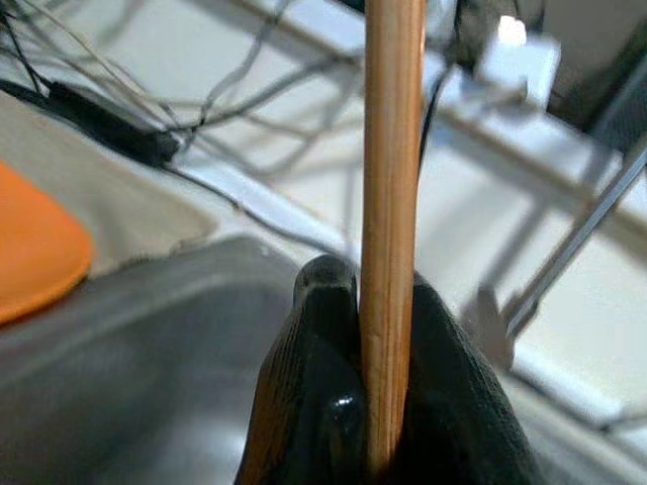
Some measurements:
Operator: Is the thin wooden stick seen at x=392, y=202 or the surface at x=76, y=262 the nearer one?
Robot: The thin wooden stick seen at x=392, y=202.
Operator: From the camera, how far is the surface at x=182, y=428? A rough figure will do.
Robot: 343 mm.
Operator: What's the as-the-crow-flies distance from the surface at x=540, y=126 to the thin wooden stick seen at x=392, y=202? A rough figure will do.
Robot: 402 mm.
